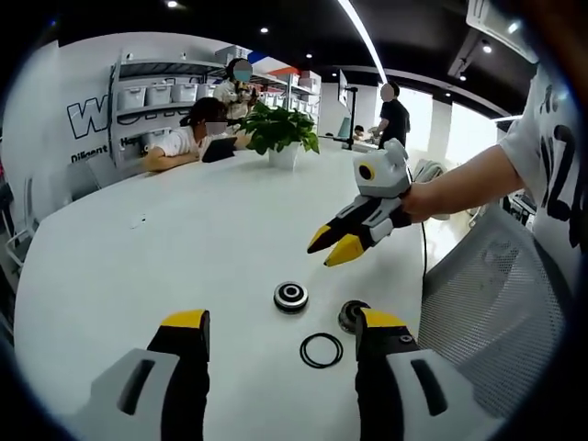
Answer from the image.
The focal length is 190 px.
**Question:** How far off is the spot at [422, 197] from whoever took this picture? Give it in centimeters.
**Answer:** 24.8

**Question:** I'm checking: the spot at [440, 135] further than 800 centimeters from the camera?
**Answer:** no

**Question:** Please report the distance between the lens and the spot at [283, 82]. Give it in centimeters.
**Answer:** 281.2

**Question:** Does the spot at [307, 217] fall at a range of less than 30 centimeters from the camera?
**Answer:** no

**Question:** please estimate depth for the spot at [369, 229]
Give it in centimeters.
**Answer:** 22.1

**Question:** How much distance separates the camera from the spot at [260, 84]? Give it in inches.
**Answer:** 116.0

